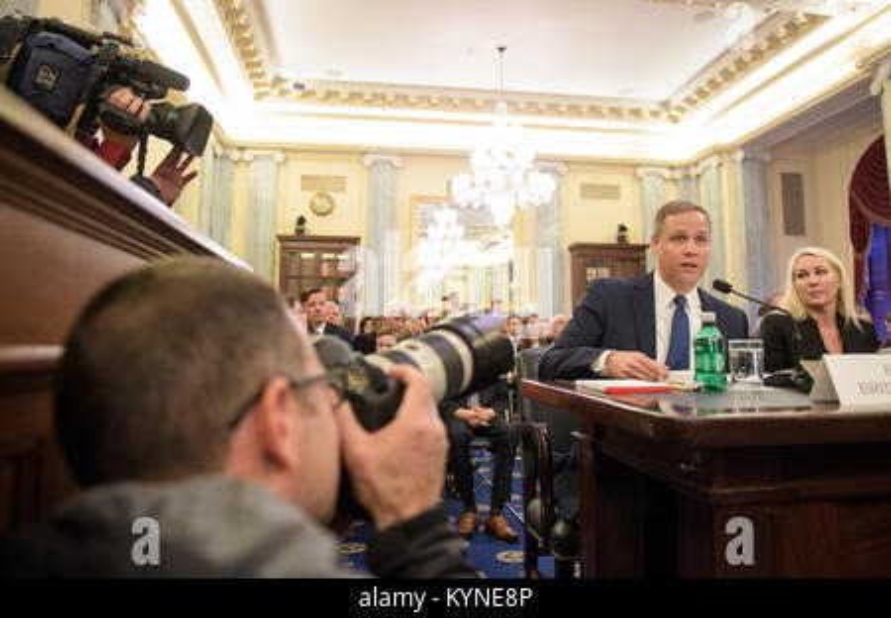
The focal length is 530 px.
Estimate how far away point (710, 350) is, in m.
1.42
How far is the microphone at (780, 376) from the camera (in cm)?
138.5
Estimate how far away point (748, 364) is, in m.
1.48
